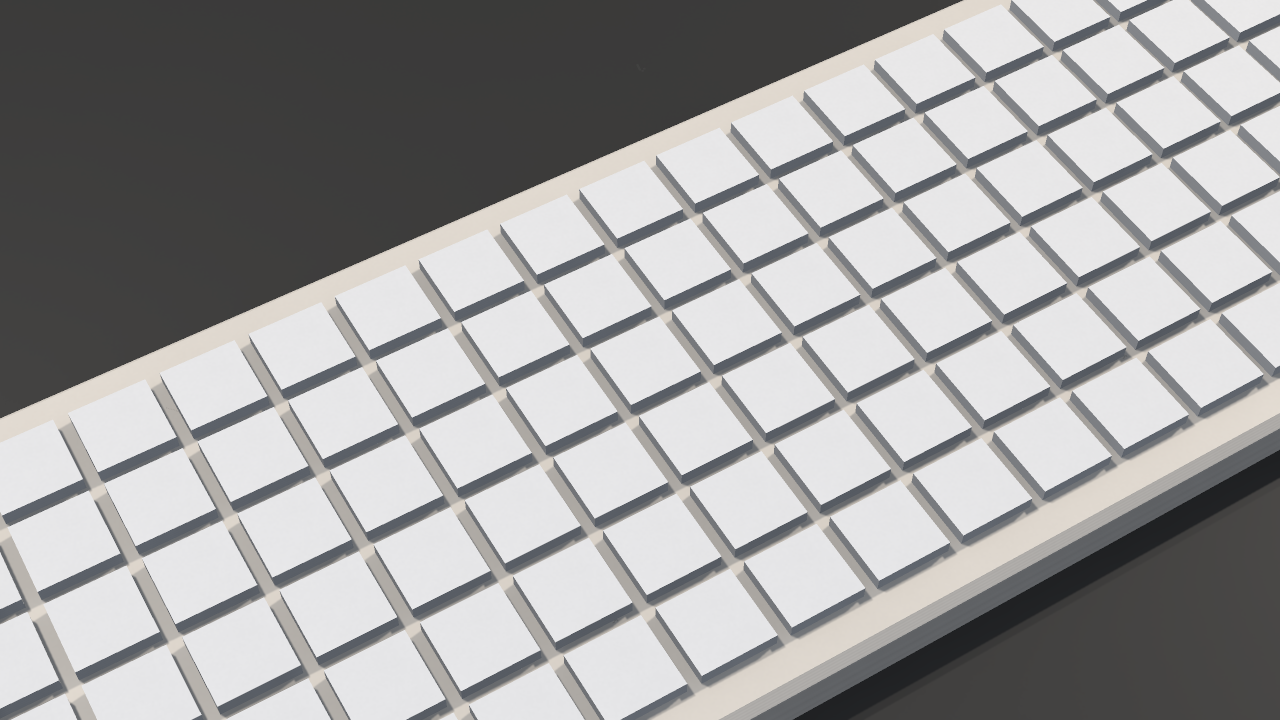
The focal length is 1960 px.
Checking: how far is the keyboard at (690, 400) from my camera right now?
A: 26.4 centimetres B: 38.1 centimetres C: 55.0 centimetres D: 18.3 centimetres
B

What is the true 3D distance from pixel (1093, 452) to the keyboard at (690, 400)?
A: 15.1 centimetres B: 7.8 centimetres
B

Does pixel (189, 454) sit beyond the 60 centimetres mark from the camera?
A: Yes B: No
B

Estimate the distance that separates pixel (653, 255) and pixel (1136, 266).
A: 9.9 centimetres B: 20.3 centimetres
A

